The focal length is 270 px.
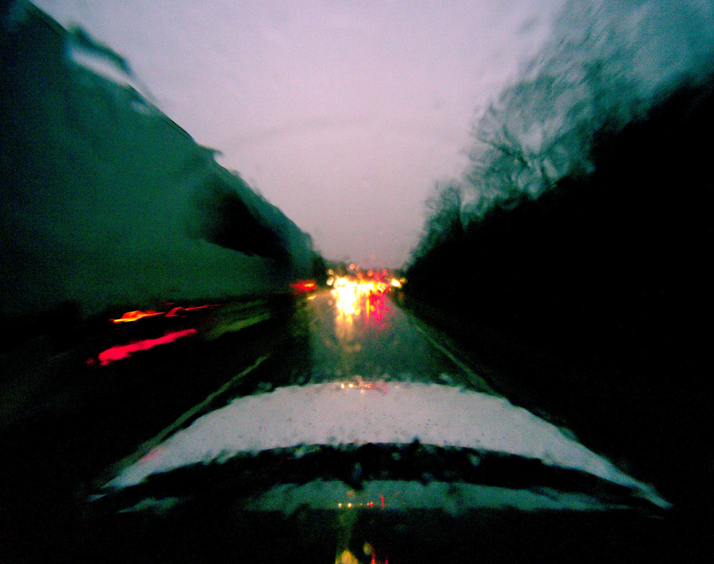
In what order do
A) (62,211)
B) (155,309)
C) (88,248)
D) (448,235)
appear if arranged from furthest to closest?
(448,235) > (155,309) > (88,248) > (62,211)

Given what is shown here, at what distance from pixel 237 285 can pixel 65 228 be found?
139 inches

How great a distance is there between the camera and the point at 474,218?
21.0 m

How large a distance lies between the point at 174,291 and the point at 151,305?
0.44 meters

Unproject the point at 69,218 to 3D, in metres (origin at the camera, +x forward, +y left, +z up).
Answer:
(2.69, 2.94, 0.61)

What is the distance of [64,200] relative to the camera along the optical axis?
8.72 feet

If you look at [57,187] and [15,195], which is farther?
[57,187]

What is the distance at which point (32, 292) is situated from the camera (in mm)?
2415

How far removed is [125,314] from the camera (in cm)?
330

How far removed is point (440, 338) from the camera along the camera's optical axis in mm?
7429

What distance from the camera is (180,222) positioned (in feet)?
14.1

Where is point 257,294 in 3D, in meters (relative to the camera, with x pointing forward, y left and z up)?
(7.35, 2.87, -0.39)

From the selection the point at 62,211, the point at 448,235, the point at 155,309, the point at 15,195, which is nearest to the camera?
the point at 15,195

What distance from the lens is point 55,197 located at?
2.58 meters

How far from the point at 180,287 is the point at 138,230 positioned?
1077mm

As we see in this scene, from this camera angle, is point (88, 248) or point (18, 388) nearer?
point (18, 388)

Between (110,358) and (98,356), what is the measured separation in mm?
138

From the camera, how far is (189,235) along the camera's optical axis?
4.53m

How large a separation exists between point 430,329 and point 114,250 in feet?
25.7

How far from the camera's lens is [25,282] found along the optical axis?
237 centimetres

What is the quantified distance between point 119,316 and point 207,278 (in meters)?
1.83

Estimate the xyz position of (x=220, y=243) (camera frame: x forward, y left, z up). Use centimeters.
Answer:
(547, 290, 75)

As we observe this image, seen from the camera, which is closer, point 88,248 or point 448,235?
point 88,248
